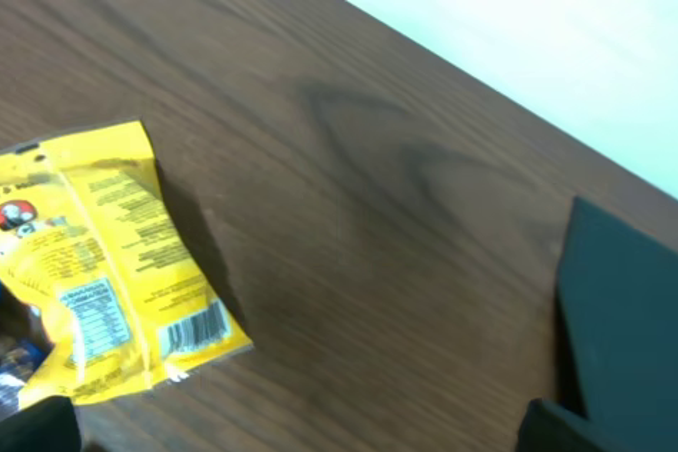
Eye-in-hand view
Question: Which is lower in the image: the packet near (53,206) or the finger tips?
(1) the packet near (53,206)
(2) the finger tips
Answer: (2) the finger tips

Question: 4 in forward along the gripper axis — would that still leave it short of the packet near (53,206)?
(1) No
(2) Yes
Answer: (2) Yes

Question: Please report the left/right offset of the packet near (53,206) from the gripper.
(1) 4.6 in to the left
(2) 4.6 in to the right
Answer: (1) 4.6 in to the left

